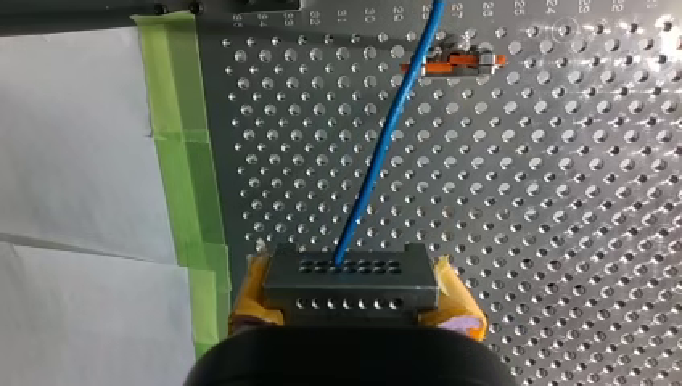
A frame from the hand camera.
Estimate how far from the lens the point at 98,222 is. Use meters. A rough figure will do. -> 0.46 meters.
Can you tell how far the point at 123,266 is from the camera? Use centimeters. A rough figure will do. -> 47 centimeters.
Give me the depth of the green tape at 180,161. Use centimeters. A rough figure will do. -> 41 centimeters.
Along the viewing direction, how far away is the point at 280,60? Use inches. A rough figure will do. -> 14 inches.
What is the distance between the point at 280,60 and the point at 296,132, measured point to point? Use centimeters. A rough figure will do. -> 6 centimeters.
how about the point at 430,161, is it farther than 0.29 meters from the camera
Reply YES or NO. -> YES.
